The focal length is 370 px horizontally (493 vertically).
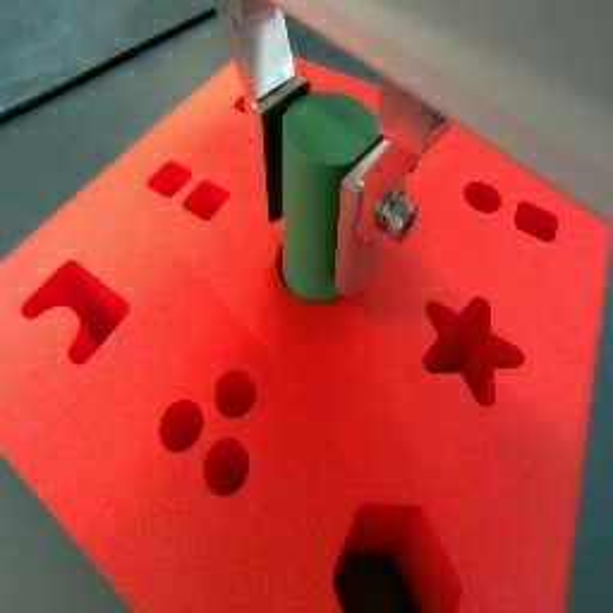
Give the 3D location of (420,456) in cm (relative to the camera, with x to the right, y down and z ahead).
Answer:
(3.9, 3.7, 12.2)

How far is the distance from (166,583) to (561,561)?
0.11 metres

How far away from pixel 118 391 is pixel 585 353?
0.17m

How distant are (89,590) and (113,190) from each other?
0.443 ft

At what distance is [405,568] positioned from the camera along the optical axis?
135 millimetres

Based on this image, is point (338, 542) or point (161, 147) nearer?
point (338, 542)

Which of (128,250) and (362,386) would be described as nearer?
(362,386)

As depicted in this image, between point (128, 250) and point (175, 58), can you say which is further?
point (175, 58)

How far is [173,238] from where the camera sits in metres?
0.17

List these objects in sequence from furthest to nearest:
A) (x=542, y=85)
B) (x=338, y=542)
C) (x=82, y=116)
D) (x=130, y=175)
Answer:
(x=82, y=116), (x=130, y=175), (x=338, y=542), (x=542, y=85)

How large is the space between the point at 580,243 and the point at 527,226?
2.3 cm

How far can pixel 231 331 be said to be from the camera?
14.7 cm

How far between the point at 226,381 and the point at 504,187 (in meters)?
0.15

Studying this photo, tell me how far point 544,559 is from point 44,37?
0.43 meters

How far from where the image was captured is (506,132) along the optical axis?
0.07 m

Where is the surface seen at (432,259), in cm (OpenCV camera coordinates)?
(5.8, -1.5, 16.3)

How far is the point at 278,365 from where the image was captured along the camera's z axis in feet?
0.46

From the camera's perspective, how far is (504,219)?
0.17 meters

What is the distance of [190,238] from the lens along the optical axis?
0.17 meters

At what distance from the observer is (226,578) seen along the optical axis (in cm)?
10.7

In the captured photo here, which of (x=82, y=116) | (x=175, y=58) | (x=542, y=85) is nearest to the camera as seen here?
(x=542, y=85)

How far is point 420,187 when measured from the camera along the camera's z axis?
0.18 metres

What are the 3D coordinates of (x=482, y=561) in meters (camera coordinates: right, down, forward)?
(0.053, 0.056, 0.107)
